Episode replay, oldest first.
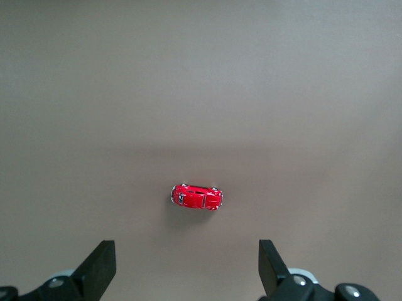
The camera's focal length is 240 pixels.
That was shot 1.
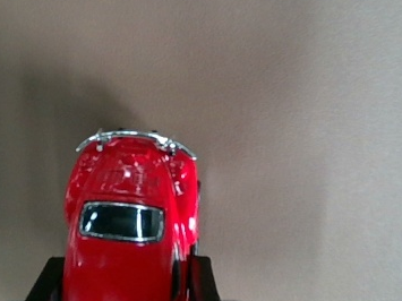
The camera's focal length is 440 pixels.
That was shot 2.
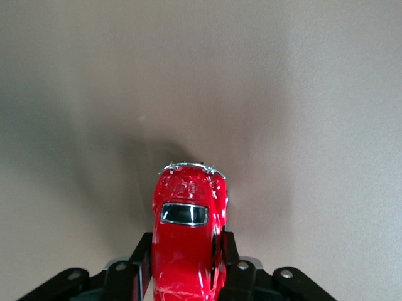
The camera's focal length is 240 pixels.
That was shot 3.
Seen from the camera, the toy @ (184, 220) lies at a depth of 0.128 m.
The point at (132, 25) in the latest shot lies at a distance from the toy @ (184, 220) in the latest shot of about 0.110 m.
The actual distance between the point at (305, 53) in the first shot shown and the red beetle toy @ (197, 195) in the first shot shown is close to 0.365 m.
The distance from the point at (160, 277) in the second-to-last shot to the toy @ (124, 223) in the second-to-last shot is 0.019 m.
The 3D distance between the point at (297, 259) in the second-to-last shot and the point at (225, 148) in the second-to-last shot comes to 0.047 m.
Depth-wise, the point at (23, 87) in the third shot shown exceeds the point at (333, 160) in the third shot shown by 0.023 m.
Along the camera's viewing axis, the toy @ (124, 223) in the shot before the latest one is 0.127 m out.
